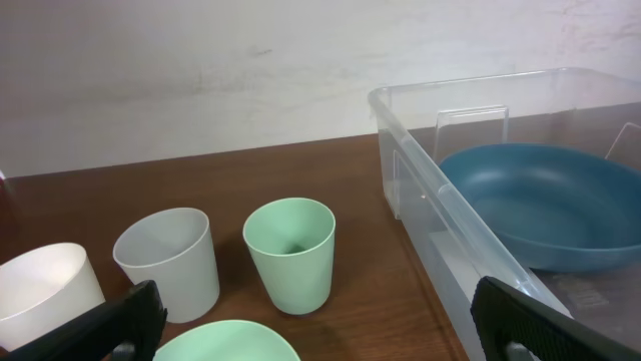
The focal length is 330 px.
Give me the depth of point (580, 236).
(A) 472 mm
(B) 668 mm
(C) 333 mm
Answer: (C) 333 mm
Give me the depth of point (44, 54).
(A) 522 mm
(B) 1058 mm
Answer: (A) 522 mm
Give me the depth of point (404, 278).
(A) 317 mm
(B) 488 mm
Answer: (A) 317 mm
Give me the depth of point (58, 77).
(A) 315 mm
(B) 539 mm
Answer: (B) 539 mm
